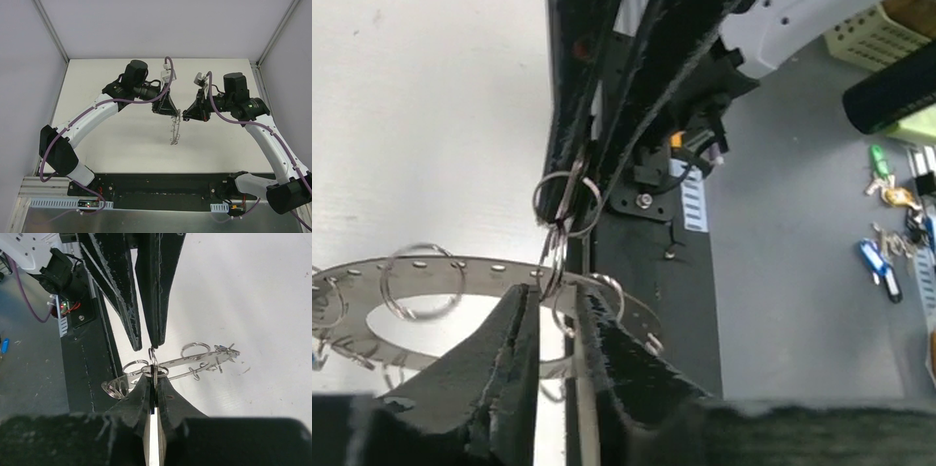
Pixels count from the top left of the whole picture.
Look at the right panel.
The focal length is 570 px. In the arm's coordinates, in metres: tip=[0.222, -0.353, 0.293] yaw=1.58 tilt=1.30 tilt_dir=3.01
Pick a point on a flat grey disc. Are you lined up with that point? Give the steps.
Flat grey disc: pixel (506, 269)
Spot straight below the gripper: (374, 395)
Error right in the picture ≈ -0.007 m (as if seen from straight overhead; perspective puts the point's pixel right of the landing spot)
Error up in the picture ≈ 0.013 m
Picture right, in the arm's axes = (cos(yaw), sin(yaw)) = (cos(1.58), sin(1.58)) = (-0.009, 1.000)
Picture up, in the arm's axes = (-sin(yaw), cos(yaw)) = (-1.000, -0.009)
Move = error right × picture right + error up × picture up = -0.007 × (-0.009, 1.000) + 0.013 × (-1.000, -0.009) = (-0.013, -0.007) m
Goal = tip + move = (0.222, -0.353) + (-0.013, -0.007) = (0.209, -0.360) m
Distance to move = √((-0.013)² + (-0.007)²) = 0.015 m
Lined up (within 0.02 m)? 0.015 < 0.02, so yes
